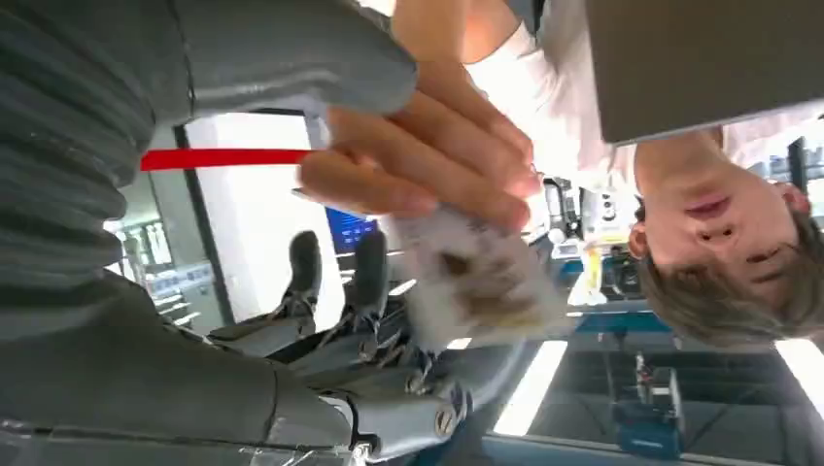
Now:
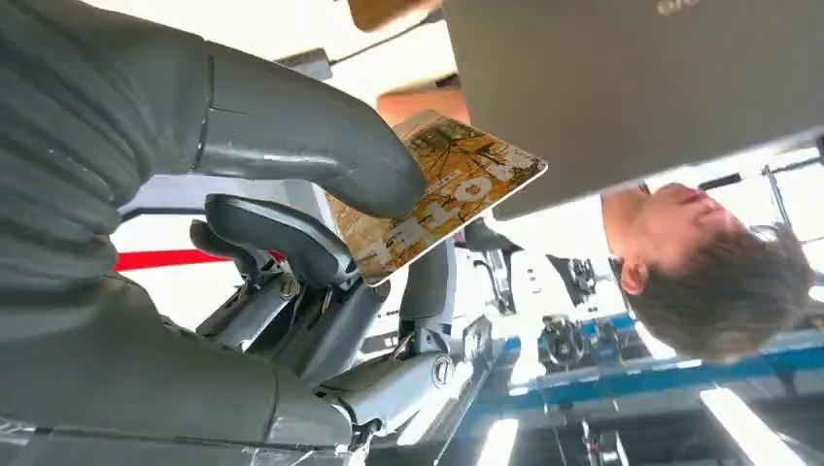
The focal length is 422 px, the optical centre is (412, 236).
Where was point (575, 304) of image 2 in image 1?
hidden
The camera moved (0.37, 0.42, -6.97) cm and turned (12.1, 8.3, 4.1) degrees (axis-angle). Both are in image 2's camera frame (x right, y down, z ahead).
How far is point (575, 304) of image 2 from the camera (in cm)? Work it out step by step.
Same point in image 1: hidden, so can't triangulate
Depth by eye ≈ 191.4 cm
